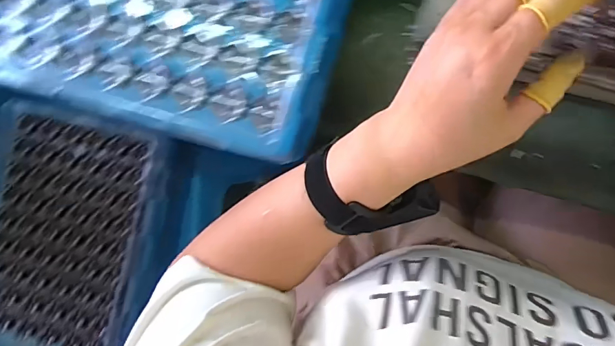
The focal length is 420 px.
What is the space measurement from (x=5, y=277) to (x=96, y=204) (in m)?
0.18

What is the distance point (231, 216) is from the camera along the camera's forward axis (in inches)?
13.09

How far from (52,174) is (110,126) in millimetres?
140

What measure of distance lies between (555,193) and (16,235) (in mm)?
776

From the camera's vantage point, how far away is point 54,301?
27.70 inches

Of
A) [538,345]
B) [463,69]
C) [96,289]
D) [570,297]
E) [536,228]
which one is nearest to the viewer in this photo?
[463,69]

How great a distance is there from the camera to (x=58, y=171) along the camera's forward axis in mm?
703

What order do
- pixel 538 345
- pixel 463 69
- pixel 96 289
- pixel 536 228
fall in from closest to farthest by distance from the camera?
pixel 463 69 → pixel 538 345 → pixel 536 228 → pixel 96 289

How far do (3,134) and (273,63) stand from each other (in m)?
0.57

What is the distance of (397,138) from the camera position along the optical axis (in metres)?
0.25

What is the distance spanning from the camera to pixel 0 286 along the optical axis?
0.73 meters

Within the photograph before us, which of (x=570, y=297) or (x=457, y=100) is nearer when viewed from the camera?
(x=457, y=100)

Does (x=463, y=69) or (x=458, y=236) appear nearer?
(x=463, y=69)

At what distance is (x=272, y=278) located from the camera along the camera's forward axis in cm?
32.1

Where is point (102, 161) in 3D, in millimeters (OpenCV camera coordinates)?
(-299, -19, 673)

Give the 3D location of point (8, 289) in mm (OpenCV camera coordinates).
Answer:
(-455, 179, 728)

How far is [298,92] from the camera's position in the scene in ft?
1.13

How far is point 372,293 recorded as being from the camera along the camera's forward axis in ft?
0.94

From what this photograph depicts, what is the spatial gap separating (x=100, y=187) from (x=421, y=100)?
1.932ft

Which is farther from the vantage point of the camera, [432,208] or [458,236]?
[458,236]

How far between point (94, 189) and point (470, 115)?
62.8 centimetres

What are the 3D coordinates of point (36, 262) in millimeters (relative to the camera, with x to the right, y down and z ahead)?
(-414, 137, 723)

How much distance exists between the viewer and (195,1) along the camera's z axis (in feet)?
1.24
